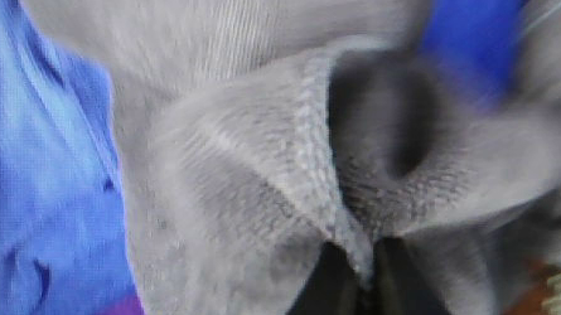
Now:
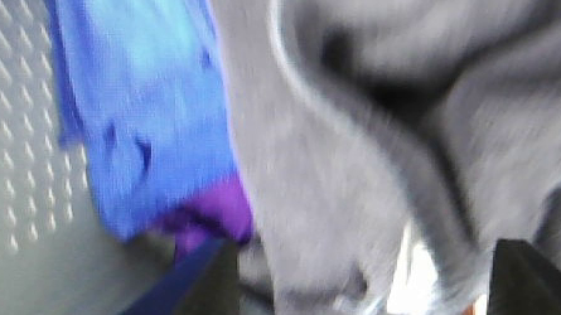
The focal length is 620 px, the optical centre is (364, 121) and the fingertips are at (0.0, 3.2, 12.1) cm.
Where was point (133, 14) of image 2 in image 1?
[41, 146]
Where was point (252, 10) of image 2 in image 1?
[149, 140]
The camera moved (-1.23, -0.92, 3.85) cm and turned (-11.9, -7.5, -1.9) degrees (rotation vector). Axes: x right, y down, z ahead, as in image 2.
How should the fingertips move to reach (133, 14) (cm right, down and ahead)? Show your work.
Match in image 1: (41, 146)
Lens distortion: small
With the camera's turn undone = (41, 146) rotated by (11.9, 7.5, 1.9) degrees = (136, 9)
Disparity in y = 9 − 14 = -5 px, too small to triangulate
Depth ≈ 21.9 cm
Right of the camera = (x − centre x) × depth / focal length = (133 − 364) × 21.9 / 620 = -8.2 cm
Down from the camera = (y − centre y) × depth / focal length = (14 − 121) × 21.9 / 620 = -3.8 cm
From the fingertips = (right, down, depth) − fingertips = (-8.2, -3.8, 21.9) − (0.0, 3.2, 12.1) = (-8.2, -7.0, 9.8) cm
Between the fingers? no
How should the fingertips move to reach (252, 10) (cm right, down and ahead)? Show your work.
Match in image 1: (149, 140)
Lens distortion: small
With the camera's turn undone = (149, 140) rotated by (11.9, 7.5, 1.9) degrees = (236, 6)
Disparity in x = 236 − 252 = -16 px
Pixels from centre = 236 − 364 = -128 px
Depth = (focal length × move right − pixels from centre × move ahead) / disparity = (620 × (-1.23) − (-128) × 3.85) / (-16) = (-762.6 − (-492.8)) / (-16) = -269.8 / (-16) = 16.9 cm
Right of the camera = (x − centre x) × depth / focal length = (252 − 364) × 16.9 / 620 = -3.1 cm
Down from the camera = (y − centre y) × depth / focal length = (10 − 121) × 16.9 / 620 = -3.0 cm
From the fingertips = (right, down, depth) − fingertips = (-3.1, -3.0, 16.9) − (0.0, 3.2, 12.1) = (-3.1, -6.2, 4.8) cm
Between the fingers? no
